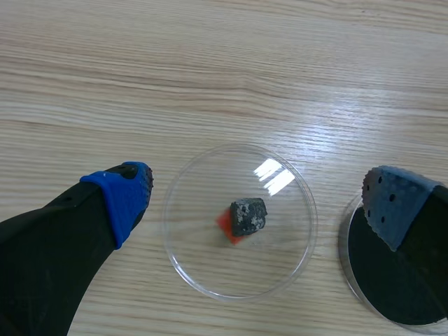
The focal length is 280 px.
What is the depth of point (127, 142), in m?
0.178
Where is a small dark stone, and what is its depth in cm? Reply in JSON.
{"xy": [248, 211], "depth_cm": 15.2}
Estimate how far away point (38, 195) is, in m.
0.167
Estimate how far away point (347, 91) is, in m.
0.198
